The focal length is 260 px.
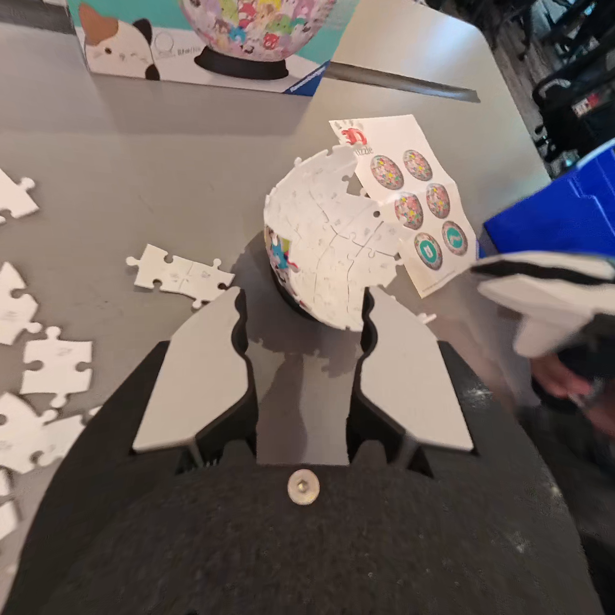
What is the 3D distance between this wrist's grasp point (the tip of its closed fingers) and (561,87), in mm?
2222

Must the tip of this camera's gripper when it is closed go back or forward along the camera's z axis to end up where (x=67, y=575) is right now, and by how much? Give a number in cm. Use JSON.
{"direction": "back", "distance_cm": 10.2}

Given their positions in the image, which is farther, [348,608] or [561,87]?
[561,87]

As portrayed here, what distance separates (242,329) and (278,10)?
0.239 m

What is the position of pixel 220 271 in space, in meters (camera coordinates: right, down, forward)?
(-0.062, -0.025, 0.182)

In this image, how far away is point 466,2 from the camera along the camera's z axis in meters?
2.158

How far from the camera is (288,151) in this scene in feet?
0.787

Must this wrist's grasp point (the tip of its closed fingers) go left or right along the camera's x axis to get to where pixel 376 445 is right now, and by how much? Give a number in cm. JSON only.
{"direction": "right", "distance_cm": 1.7}

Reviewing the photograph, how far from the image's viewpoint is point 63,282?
0.149 m

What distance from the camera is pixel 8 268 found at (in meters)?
0.137

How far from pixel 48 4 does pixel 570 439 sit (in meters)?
0.562

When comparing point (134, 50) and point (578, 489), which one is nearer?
point (134, 50)

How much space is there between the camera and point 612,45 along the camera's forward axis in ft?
3.997

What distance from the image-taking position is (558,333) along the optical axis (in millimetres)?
171

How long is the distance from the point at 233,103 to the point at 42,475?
287mm

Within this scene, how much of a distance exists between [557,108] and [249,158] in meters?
2.089

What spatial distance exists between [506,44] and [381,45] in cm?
335.2

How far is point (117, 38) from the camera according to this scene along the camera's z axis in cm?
16.7

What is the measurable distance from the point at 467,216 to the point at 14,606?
430mm

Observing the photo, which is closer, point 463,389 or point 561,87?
point 463,389

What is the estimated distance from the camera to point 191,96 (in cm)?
21.1

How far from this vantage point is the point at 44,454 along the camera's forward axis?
4.96 inches

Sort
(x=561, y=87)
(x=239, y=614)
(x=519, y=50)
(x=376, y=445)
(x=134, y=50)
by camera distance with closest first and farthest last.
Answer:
(x=239, y=614)
(x=376, y=445)
(x=134, y=50)
(x=561, y=87)
(x=519, y=50)

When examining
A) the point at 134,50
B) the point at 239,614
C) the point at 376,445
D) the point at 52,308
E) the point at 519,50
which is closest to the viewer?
the point at 239,614

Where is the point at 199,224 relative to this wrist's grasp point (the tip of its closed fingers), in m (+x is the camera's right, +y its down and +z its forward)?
(-0.078, -0.051, 0.046)

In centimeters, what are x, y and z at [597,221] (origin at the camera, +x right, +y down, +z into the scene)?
(29.3, -8.7, 26.1)

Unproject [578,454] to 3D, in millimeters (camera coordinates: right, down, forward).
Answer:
(260, 141, 248)
